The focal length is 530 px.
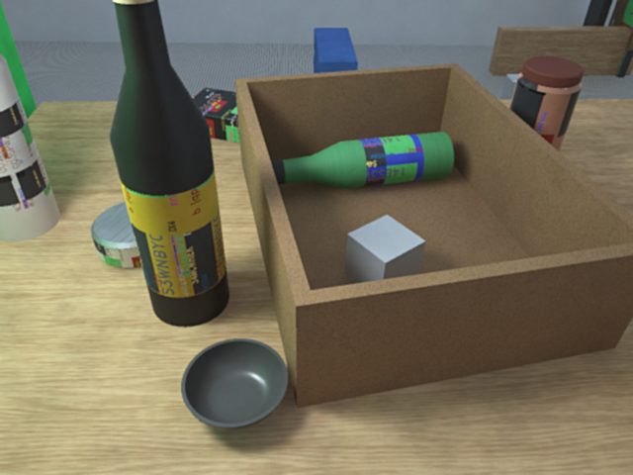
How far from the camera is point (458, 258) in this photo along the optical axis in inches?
22.91

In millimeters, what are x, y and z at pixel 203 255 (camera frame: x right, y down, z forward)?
(-98, 16, 460)

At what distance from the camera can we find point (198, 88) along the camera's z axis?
2.443 m

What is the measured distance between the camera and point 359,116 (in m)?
0.722

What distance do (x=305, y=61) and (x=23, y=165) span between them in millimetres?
2334

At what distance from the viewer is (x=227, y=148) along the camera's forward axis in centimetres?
76.8

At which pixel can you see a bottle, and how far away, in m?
(372,161), 0.650 m

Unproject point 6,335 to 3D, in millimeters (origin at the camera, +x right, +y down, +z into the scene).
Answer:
(-287, 91, 491)

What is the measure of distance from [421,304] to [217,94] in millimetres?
564

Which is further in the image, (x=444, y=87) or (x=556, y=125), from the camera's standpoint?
(x=444, y=87)

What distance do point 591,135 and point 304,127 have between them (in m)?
0.455

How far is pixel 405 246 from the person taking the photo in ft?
1.677

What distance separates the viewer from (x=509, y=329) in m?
0.434

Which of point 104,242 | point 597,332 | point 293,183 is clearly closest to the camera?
point 597,332

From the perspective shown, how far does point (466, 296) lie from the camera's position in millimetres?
396

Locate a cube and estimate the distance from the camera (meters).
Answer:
(383, 251), 0.505 meters

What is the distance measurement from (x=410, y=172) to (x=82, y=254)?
0.398m

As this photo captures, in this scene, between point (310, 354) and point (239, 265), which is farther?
point (239, 265)

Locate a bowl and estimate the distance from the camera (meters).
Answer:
[234,384], 0.449 meters

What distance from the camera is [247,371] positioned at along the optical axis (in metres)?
0.457
